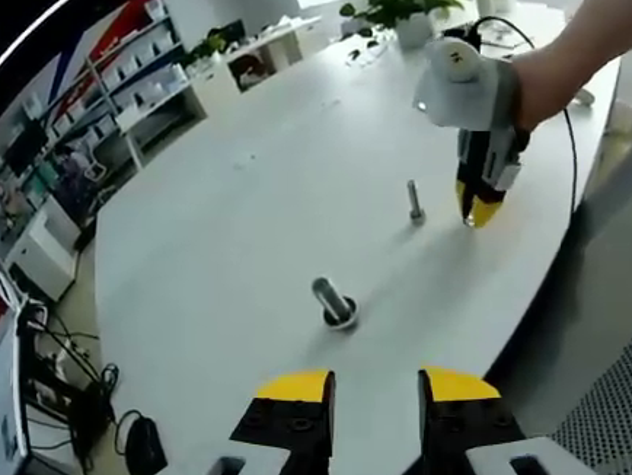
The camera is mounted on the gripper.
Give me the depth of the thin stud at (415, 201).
~0.345 m.
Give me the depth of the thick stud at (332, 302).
~0.278 m.
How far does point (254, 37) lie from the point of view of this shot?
~3.356 m.
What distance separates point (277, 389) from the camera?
~0.093 m.
